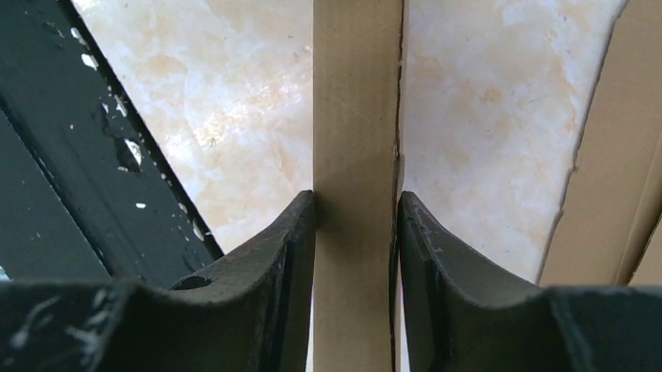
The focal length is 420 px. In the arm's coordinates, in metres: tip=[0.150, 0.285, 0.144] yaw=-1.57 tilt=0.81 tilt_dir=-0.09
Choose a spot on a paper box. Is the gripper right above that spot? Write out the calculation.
Paper box: pixel (356, 51)
Spot straight below the gripper: (359, 199)
Gap right in the picture ≈ -0.002 m
Gap up in the picture ≈ 0.051 m
Picture right, in the arm's axes = (cos(yaw), sin(yaw)) = (cos(-1.57), sin(-1.57)) = (0.001, -1.000)
Picture up, in the arm's axes = (-sin(yaw), cos(yaw)) = (1.000, 0.001)
Move = gap right × picture right + gap up × picture up = -0.002 × (0.001, -1.000) + 0.051 × (1.000, 0.001) = (0.051, 0.002) m
Target = tip + move = (0.150, 0.285) + (0.051, 0.002) = (0.201, 0.287) m
Length of the move = √(0.051² + 0.002²) = 0.051 m
Lined up (within 0.02 m)? 0.051 ≥ 0.02, so no
